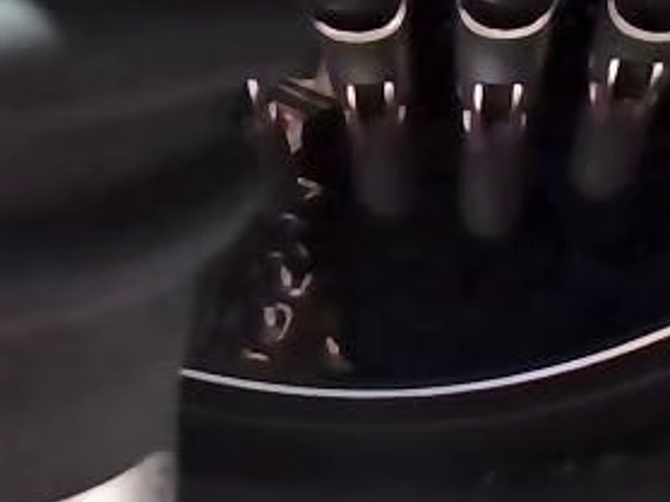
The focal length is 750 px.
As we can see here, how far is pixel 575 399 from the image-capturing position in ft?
0.678

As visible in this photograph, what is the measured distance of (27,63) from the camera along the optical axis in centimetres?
5.1

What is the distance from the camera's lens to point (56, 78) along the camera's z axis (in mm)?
52

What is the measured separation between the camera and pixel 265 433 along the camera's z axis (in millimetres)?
223

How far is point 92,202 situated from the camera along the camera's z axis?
0.189 ft

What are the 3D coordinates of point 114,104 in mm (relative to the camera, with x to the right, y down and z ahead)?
(-15, -9, 55)

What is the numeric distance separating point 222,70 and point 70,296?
0.020m

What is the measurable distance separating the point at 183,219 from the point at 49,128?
0.47 inches

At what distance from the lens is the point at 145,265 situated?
60mm

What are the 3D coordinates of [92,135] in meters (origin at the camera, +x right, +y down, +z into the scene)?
(-0.016, -0.007, 0.055)

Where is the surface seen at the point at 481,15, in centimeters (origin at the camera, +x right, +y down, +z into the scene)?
(2.3, -3.5, 12.3)

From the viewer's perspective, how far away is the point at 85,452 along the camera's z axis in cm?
6.5

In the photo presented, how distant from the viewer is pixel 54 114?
5.3 cm

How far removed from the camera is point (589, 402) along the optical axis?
0.672ft

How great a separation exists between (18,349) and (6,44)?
21mm

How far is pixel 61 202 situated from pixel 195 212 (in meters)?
0.010
